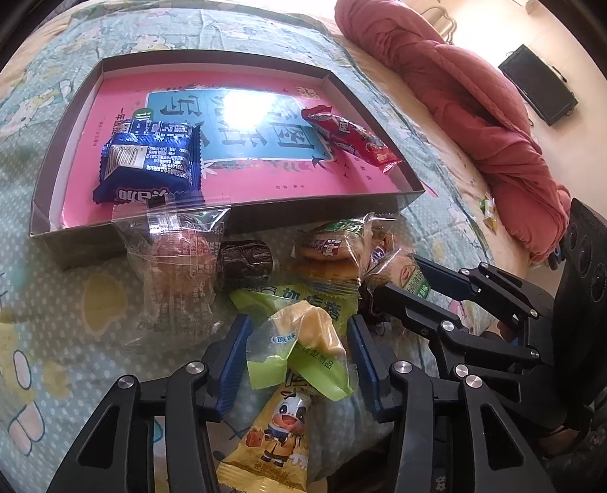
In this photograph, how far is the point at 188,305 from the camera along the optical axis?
91mm

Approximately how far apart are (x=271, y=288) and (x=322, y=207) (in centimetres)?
6.4

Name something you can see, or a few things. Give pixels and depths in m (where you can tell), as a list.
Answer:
- green-and-clear wrapped yellow pastry (307, 334)
- cartoon cow (272, 438): 0.075 m
- rolled red quilt (464, 105): 0.519 m

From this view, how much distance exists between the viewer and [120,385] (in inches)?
2.20

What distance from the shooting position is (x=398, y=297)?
0.130 m

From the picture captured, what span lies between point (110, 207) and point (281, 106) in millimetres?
200

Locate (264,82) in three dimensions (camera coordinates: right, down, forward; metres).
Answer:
(-0.047, -0.200, 0.247)

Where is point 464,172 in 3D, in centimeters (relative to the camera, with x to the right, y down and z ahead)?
(36.5, -17.1, 45.0)

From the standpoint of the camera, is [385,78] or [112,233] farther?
[385,78]

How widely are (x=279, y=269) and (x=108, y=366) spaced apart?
0.117 metres

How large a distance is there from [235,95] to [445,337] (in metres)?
0.271

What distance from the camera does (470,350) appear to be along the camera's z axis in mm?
92

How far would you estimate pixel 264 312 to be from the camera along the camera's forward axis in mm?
115

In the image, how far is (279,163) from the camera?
189 mm

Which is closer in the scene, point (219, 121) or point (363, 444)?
point (363, 444)

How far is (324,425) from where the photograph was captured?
114 mm

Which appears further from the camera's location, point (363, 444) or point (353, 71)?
point (353, 71)

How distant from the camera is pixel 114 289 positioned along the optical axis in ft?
0.330
